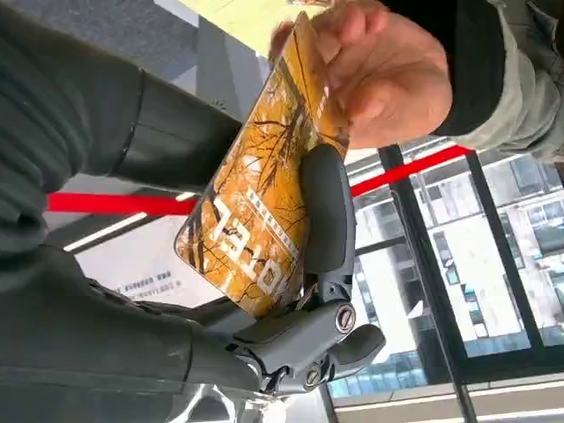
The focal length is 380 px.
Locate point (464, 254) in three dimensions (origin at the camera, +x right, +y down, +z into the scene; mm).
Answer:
(1671, 390, 3348)

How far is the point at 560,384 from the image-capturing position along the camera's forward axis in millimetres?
3000

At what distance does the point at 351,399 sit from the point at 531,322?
190.7 cm

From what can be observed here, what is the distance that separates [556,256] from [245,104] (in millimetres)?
3012

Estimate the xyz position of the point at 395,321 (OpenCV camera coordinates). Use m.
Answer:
(1.108, 1.072, 3.635)

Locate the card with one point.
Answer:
(260, 206)

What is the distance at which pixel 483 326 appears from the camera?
3243mm

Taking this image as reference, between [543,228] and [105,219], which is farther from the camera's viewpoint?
[105,219]

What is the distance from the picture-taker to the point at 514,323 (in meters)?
3.12

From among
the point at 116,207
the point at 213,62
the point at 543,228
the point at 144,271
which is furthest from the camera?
the point at 144,271

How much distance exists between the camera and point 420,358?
3522 mm

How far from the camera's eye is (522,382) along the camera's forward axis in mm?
3140

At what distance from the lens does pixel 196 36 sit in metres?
1.73

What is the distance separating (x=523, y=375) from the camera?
3.08m

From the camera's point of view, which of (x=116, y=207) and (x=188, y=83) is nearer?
(x=116, y=207)

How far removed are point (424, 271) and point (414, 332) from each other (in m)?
0.62

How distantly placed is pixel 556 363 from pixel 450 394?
943 millimetres

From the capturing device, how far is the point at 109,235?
4.05 meters
